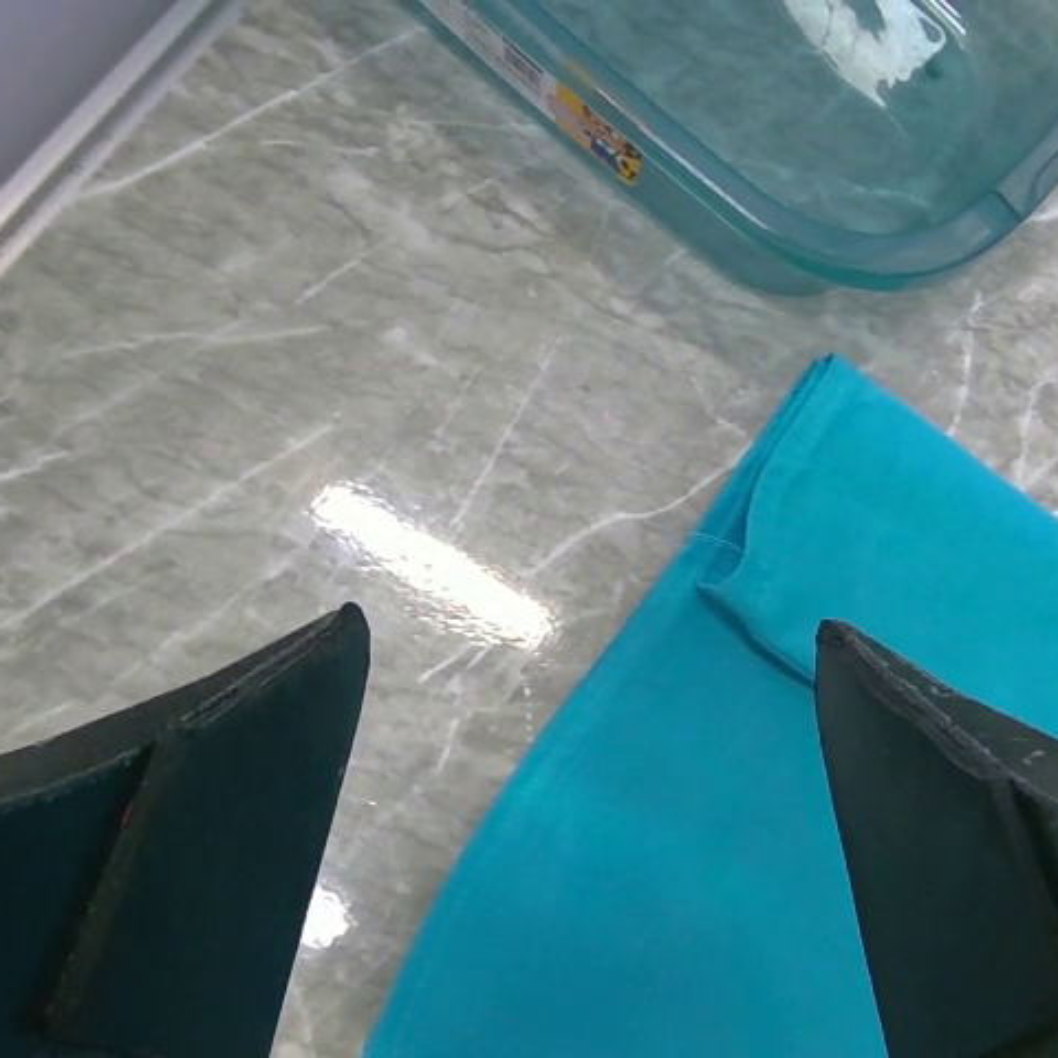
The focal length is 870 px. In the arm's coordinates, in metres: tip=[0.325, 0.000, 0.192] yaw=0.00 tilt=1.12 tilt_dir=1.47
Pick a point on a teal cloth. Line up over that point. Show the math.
Teal cloth: at (649, 898)
Spot straight below the gripper: (507, 689)
Offset right in the image ≈ 0.055 m
Offset up in the image ≈ -0.074 m
Image right, in the arm's axes = (cos(yaw), sin(yaw)) = (cos(0.00), sin(0.00)) = (1.000, 0.000)
Image up, in the arm's axes = (-sin(yaw), cos(yaw)) = (0.000, 1.000)
Move = offset right · image right + offset up · image up = 0.055 · (1.000, 0.000) + (-0.074) · (0.000, 1.000) = (0.055, -0.074) m
New position = tip + move = (0.325, 0.000) + (0.055, -0.074) = (0.380, -0.074) m
Distance to move = √(0.055² + (-0.074)²) = 0.092 m
Lined up before moving (within 0.02 m)? 0.092 ≥ 0.02, so no
